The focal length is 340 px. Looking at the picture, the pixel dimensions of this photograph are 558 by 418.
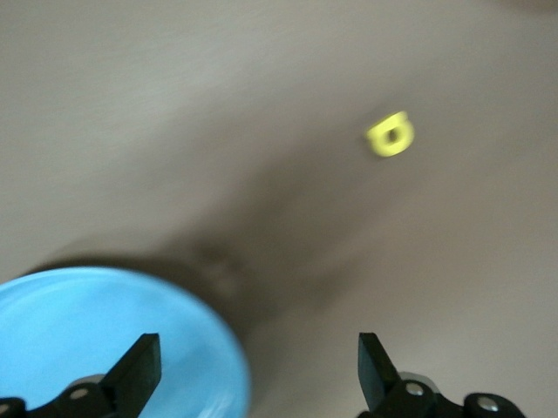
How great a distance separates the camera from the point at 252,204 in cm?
23.1

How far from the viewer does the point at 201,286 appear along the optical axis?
24.0cm

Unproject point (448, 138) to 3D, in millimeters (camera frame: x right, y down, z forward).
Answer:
(121, -54, 244)

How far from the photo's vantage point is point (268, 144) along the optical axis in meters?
0.22

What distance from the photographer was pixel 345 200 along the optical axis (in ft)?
0.80

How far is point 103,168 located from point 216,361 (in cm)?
15.5

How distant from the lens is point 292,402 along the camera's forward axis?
28.4 centimetres

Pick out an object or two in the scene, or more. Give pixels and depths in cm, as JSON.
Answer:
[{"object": "blue plate", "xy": [96, 340], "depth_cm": 23.0}]

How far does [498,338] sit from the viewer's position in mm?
305

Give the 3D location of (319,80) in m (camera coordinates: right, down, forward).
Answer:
(0.024, -0.085, 0.217)

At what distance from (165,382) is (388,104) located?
0.840ft

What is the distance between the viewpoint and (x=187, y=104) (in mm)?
207

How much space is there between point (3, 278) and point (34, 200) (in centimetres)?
5.7

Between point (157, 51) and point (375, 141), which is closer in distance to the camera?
point (157, 51)

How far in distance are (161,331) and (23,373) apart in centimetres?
9.5

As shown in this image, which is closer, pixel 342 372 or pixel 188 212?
pixel 188 212

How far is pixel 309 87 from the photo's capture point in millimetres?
217

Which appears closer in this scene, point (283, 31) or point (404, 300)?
point (283, 31)
